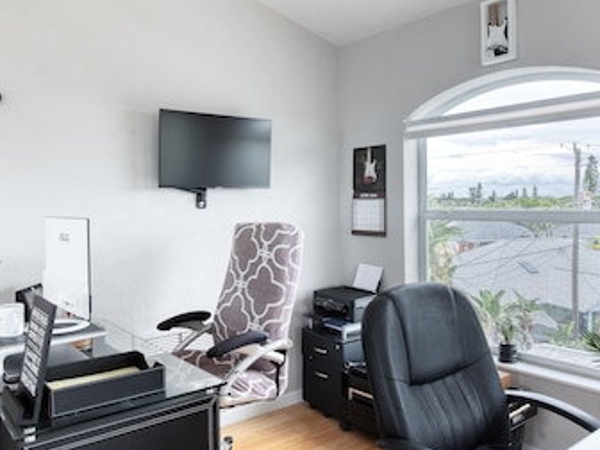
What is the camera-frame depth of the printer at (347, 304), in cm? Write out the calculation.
Opposite edges: (313, 292), (370, 302)
True size parallel to the image plane ~ 38.6 cm
Size in the image = sqrt((370 - 313)**2 + (302 - 292)**2) = 58 px
Focal length ~ 520 px
Distance = focal length * true size / size in the image = 520 * 38.6 / 58 = 346.1 cm
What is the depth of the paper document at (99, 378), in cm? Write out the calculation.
Opposite edges: (47, 387), (140, 369)
True size parallel to the image plane ~ 27.8 cm
Size in the image = sqrt((140 - 47)**2 + (387 - 369)**2) = 95 px
Distance = focal length * true size / size in the image = 520 * 27.8 / 95 = 152.2 cm
